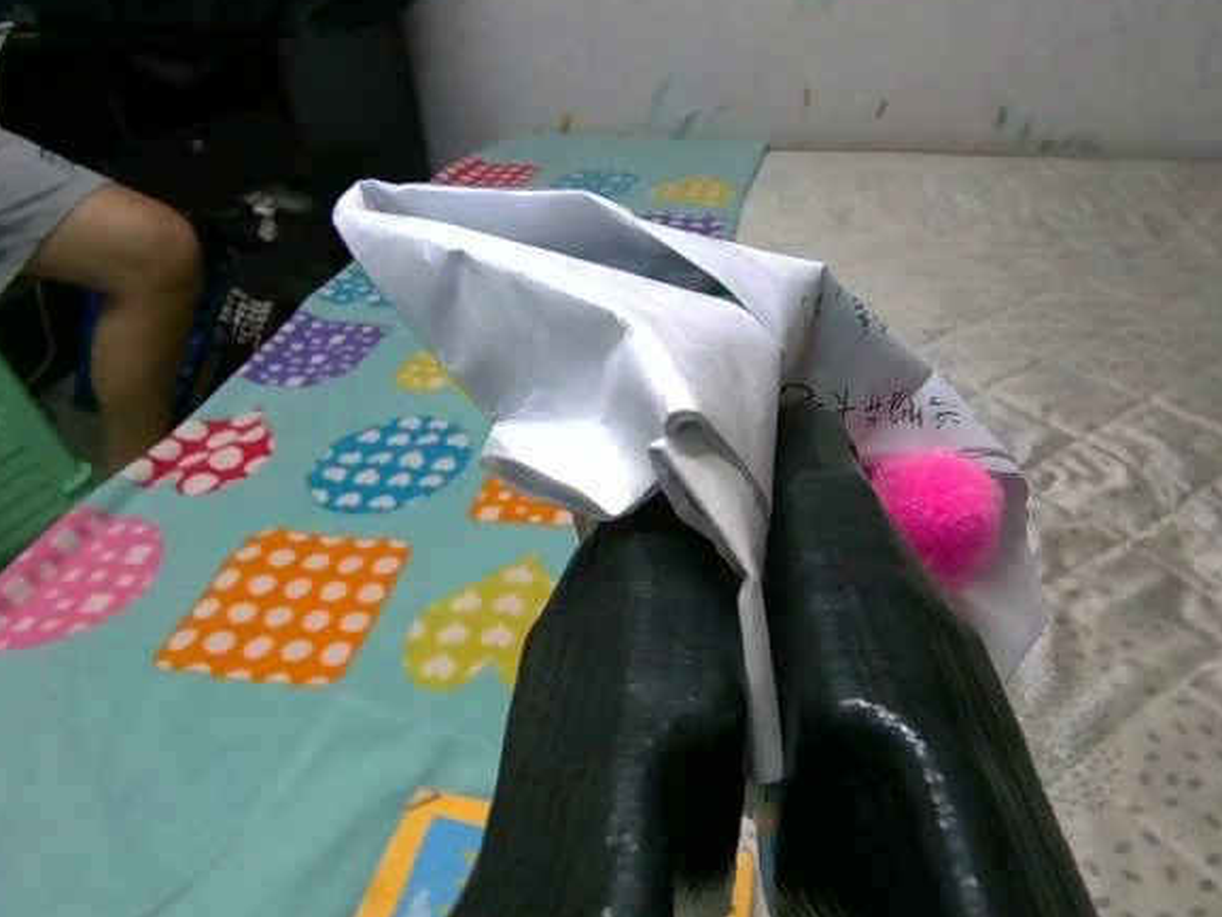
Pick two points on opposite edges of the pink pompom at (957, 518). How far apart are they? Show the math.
Actual size ≈ 1.6 cm
Edges: (911, 452), (988, 564)
Apparent size = √((988 − 911)² + (564 − 452)²) = 136 px
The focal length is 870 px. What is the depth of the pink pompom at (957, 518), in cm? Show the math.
Depth = focal length × actual size ÷ apparent size = 870 × 1.6 ÷ 136 = 10.2 cm
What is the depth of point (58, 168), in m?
0.969
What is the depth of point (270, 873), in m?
0.418
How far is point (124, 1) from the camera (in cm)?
106.4
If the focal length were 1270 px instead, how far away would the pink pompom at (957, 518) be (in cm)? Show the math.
Depth = focal length × actual size ÷ apparent size = 1270 × 1.6 ÷ 136 = 14.9 cm
